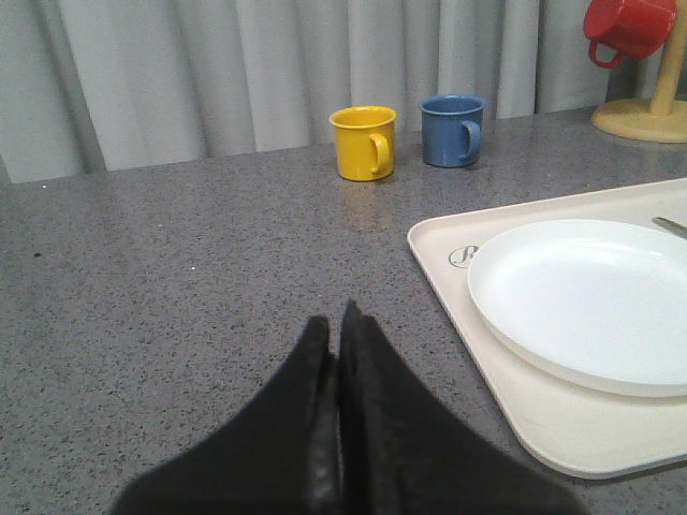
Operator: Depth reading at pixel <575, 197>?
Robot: Approx. 503 millimetres.
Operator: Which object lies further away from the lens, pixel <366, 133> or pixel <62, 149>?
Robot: Pixel <62, 149>.
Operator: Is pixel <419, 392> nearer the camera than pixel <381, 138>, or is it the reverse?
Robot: Pixel <419, 392>.
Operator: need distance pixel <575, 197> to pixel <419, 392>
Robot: Approx. 470 millimetres.
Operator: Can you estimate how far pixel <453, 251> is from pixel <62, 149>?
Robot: Approx. 519 millimetres.
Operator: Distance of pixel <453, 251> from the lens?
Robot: Approx. 454 millimetres.
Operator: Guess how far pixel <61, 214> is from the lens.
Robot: Approx. 591 millimetres.
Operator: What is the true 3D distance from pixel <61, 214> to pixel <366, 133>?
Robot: Approx. 350 millimetres.
